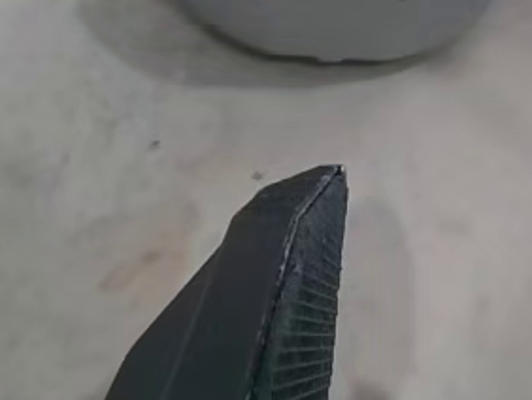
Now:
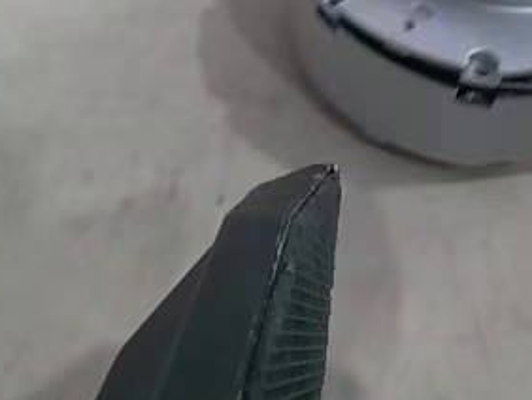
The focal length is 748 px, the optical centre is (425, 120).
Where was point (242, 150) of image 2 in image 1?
[167, 96]
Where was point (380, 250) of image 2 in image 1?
hidden
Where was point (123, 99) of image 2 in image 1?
[50, 59]
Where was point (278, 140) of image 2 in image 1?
[201, 84]
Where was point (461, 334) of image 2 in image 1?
[383, 245]
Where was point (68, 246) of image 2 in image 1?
[5, 198]
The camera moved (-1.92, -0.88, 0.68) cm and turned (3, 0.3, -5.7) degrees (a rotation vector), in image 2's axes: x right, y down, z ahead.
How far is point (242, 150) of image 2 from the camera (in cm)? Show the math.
Match in image 1: (167, 96)
Lens distortion: small
Corrected for the turn = (167, 96) rotated by (-3, -0.3, 5.7) degrees = (165, 109)
Disparity in x = 165 − 242 = -77 px
Pixels from centre = 165 − 425 = -260 px
Depth = (focal length × move right − pixels from centre × move ahead) / disparity = (748 × (-1.92) − (-260) × 0.68) / (-77) = (-1436.16 − (-176.8)) / (-77) = -1259.36 / (-77) = 16.4 cm
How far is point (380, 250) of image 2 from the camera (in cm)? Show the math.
Match in image 1: hidden, so can't triangulate
Depth by eye ≈ 15.2 cm
